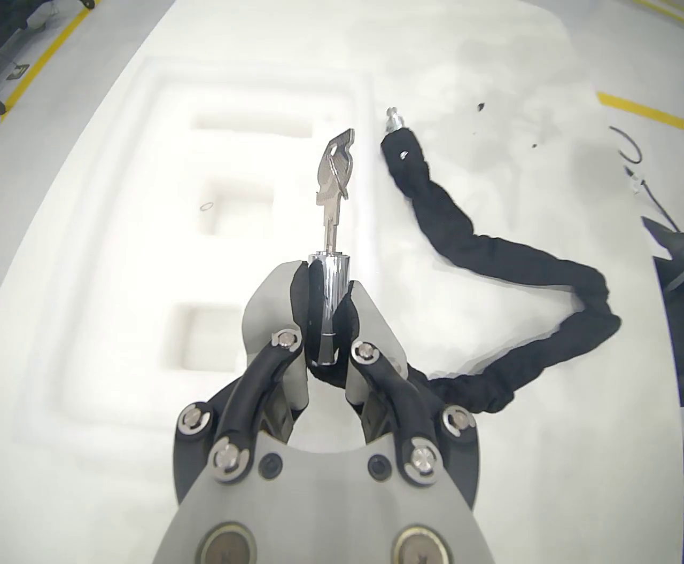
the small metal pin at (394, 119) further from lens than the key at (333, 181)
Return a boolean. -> true
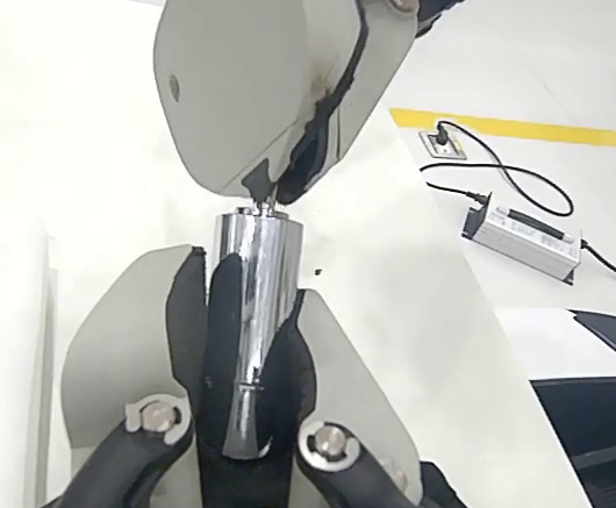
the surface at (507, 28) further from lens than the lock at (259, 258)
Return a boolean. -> true
